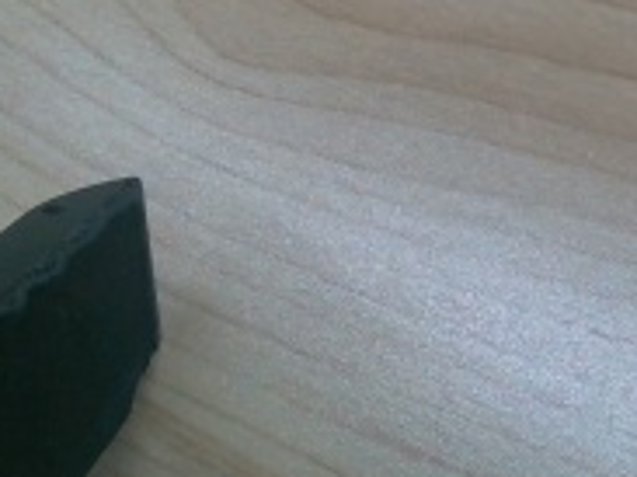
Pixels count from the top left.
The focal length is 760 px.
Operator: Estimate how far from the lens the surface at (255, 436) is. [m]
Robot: 0.097 meters.
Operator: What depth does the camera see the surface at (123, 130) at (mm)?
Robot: 117 millimeters.
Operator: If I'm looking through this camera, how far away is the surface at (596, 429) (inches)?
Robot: 3.6 inches.
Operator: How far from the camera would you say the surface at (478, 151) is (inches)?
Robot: 4.2 inches.
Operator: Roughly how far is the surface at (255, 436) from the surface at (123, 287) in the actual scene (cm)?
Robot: 2.7 centimeters.
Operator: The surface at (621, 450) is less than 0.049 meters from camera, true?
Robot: No.
